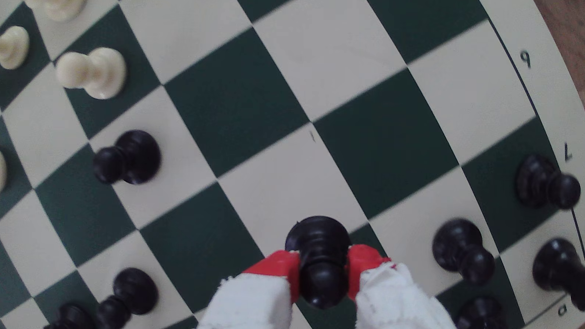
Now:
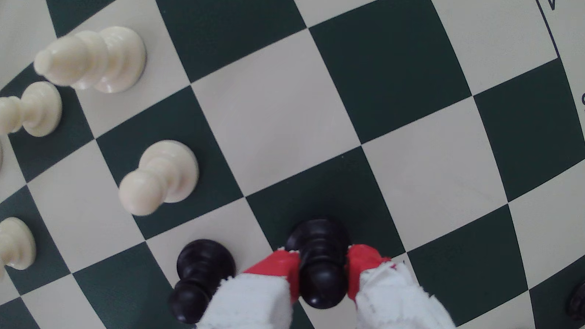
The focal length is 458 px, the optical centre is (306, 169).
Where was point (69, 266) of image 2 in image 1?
[31, 182]
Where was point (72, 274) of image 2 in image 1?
[34, 189]
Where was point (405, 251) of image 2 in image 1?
[309, 121]
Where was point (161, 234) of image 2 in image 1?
[100, 132]
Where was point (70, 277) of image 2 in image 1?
[32, 193]
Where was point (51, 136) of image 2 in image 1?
[20, 68]
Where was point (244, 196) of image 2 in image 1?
[162, 85]
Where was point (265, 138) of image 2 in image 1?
[176, 33]
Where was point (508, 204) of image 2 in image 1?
[408, 68]
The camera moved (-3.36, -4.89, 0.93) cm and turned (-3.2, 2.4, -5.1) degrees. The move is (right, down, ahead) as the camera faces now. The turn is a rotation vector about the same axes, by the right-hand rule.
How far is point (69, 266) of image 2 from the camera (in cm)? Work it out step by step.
Same point in image 1: (31, 182)
Lens distortion: too large to triangulate
Depth by eye ≈ 13.9 cm
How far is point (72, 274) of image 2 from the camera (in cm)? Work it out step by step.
Same point in image 1: (34, 189)
Lens distortion: too large to triangulate
Depth by eye ≈ 13.9 cm
